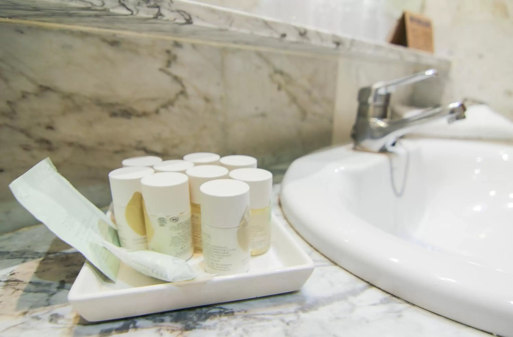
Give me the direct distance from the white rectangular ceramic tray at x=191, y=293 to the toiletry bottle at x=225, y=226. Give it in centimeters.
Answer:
4.7
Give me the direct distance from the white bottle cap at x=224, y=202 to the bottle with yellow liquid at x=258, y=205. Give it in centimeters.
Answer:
4.5
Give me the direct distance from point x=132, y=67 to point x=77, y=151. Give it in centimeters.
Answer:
10.4
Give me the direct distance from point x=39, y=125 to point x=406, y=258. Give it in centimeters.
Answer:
33.2
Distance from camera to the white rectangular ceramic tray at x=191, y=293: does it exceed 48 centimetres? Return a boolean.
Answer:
false
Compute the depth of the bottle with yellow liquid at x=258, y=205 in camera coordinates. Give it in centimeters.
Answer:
26.8
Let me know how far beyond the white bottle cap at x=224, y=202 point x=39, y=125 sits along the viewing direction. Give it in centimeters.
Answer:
9.3
